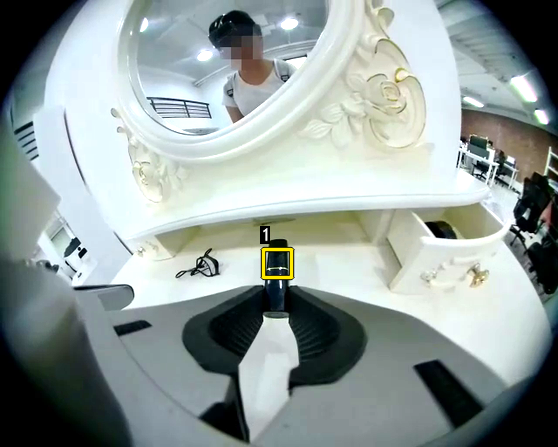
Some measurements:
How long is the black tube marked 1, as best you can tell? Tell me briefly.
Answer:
Maybe 69 millimeters.
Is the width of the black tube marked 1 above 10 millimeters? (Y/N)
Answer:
Y
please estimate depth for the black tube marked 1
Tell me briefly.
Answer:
122 millimeters, roughly.
